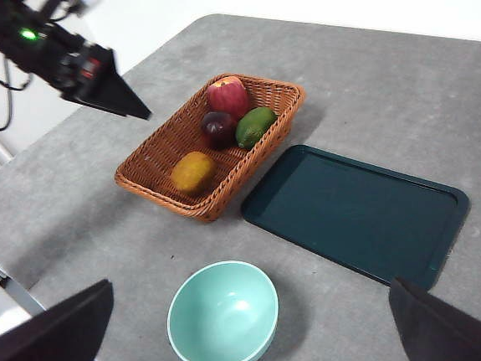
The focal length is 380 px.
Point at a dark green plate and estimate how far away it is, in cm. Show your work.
Pixel: (353, 209)
Edge pixels: (268, 169), (450, 249)
Apparent size = sqrt((450 - 268)^2 + (249 - 169)^2) = 199 px
True size ≈ 26.9 cm
Depth = focal length * true size / apparent size = 380 * 26.9 / 199 = 51.4 cm
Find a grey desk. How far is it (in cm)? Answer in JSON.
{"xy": [377, 83], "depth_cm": 66.3}
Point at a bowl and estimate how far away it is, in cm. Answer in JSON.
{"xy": [222, 317], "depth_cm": 43.9}
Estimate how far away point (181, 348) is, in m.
0.386
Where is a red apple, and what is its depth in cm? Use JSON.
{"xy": [228, 95], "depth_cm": 61.8}
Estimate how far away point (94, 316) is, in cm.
11.0
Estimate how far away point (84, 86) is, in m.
0.416
